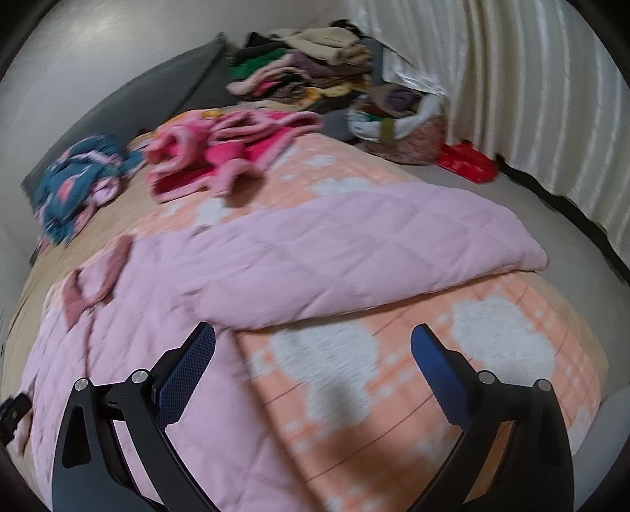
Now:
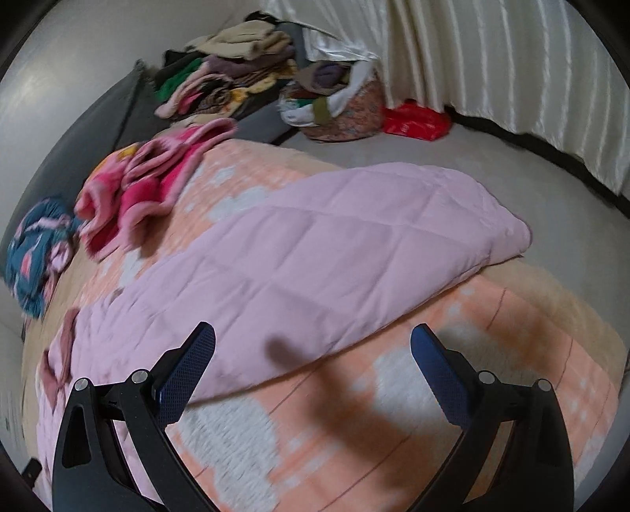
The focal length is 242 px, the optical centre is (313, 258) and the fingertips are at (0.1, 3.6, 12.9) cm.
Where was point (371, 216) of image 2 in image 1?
[456, 218]
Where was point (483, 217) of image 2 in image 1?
[521, 238]
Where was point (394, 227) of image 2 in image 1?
[470, 227]
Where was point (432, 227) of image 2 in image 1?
[492, 233]
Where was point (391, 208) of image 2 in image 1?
[468, 217]
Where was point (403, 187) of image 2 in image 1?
[475, 207]
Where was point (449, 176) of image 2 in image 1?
[501, 209]
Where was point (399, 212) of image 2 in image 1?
[473, 221]
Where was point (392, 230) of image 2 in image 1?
[469, 229]
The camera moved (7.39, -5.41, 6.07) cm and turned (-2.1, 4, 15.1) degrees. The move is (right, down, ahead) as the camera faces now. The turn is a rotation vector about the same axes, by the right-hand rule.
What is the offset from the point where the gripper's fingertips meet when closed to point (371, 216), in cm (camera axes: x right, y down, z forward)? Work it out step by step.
In image 1: (456, 218)
Lens distortion: too large to triangulate
Depth by eye ≈ 16.7 cm
Right of the camera = (x − centre x) × depth ÷ focal length = (371 − 313) × 16.7 ÷ 242 = 4.0 cm
Down from the camera = (y − centre y) × depth ÷ focal length = (216 − 258) × 16.7 ÷ 242 = -2.9 cm
Offset = (right, down, depth) − fingertips = (4.0, -2.9, 16.7) − (0.1, 3.6, 12.9) = (3.9, -6.5, 3.8) cm
Would closing now pinch that exact spot? no
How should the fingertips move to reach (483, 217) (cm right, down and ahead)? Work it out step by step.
In image 1: (521, 238)
Lens distortion: too large to triangulate
Depth by eye ≈ 13.8 cm
Right of the camera ≈ 12.0 cm
Down from the camera ≈ -2.9 cm
Offset = (right, down, depth) − fingertips = (12.0, -2.9, 13.8) − (0.1, 3.6, 12.9) = (11.9, -6.5, 0.9) cm
Would closing now pinch that exact spot? no
